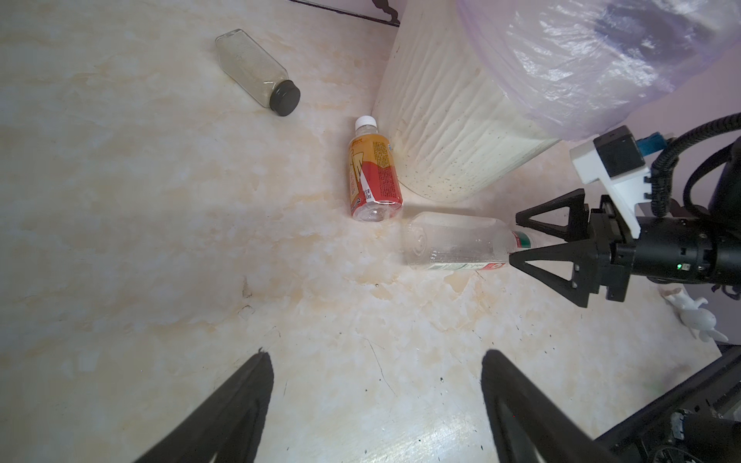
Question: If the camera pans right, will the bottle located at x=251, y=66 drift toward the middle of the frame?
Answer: no

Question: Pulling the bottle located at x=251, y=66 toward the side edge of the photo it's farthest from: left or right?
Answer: right

